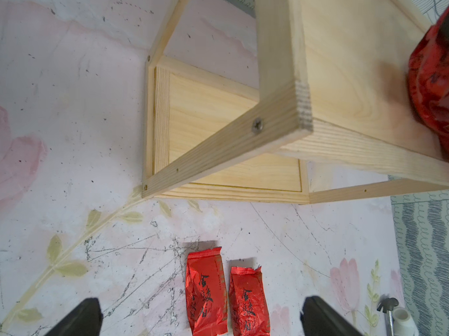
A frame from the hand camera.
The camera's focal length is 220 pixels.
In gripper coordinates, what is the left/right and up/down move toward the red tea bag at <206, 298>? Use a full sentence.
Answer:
In the gripper's frame, pointing the fingers straight at the red tea bag at <206, 298> calls for a shift of 0.7 cm right and 15.4 cm down.
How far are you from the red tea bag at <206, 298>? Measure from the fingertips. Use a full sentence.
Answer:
Right now, the red tea bag at <206, 298> is 19.8 cm from the gripper tips.
